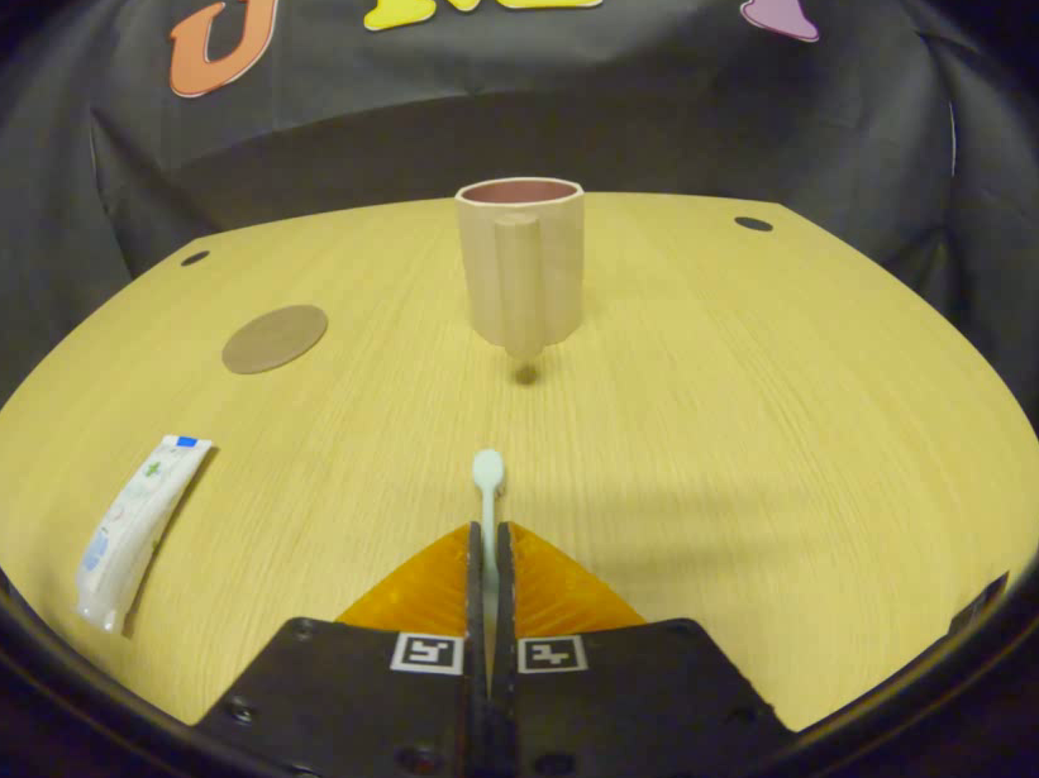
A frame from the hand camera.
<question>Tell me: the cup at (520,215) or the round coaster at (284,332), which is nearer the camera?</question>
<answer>Going with the cup.</answer>
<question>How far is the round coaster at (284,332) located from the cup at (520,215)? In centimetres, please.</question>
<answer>I'd say 22.3cm.</answer>
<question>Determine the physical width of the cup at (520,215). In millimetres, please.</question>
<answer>Around 70mm, I'd say.</answer>
